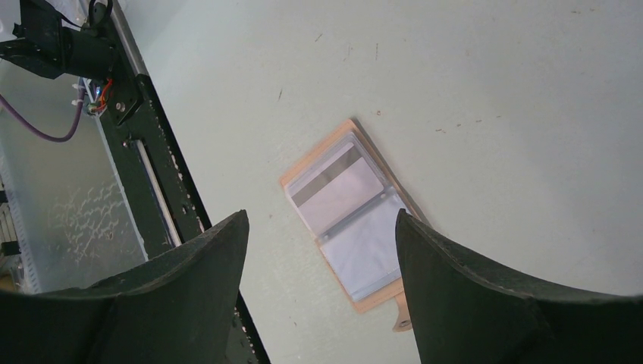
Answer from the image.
(1) What's the straight distance from the spot at pixel 432,192 over to the spot at pixel 219,261 (centimeters)?
Solution: 21.6
(2) What's the straight distance from the spot at pixel 43,26 over to the spot at pixel 556,267 (centimeters)?
Solution: 59.9
(3) What's the straight distance from the spot at pixel 278,67 over to the spot at pixel 451,339 (centimeters)?
Solution: 33.0
(4) What is the distance between the camera and the spot at pixel 432,192 (centimeters)?
Solution: 28.1
(5) How far is the spot at pixel 556,267 from where the picture was taken (centimeters)?
Solution: 23.9
(6) does the spot at pixel 43,26 sit further than 90 centimetres away from the lens
Solution: no
(7) How far does the spot at pixel 219,261 lie from the point of view of this shot (centimeters)?
Solution: 10.8
